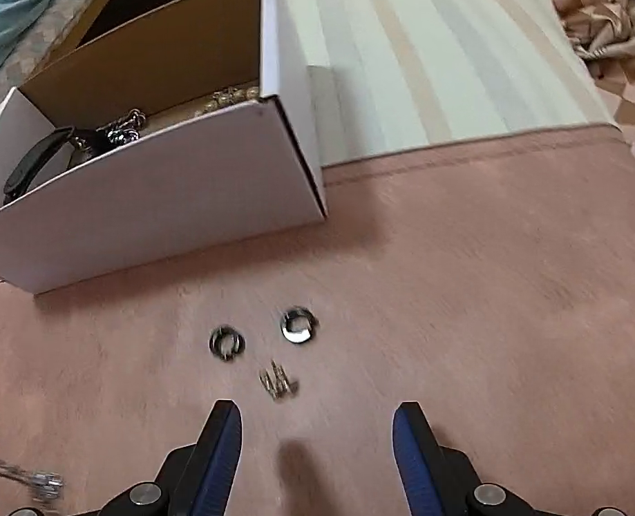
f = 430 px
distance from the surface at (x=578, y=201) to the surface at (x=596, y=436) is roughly 4 inches
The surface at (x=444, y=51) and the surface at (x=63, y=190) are 8 inches apart.
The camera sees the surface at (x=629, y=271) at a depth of 5 inches.
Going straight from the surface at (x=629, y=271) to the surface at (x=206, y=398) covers 7 inches.
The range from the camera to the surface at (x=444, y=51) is 9 inches.
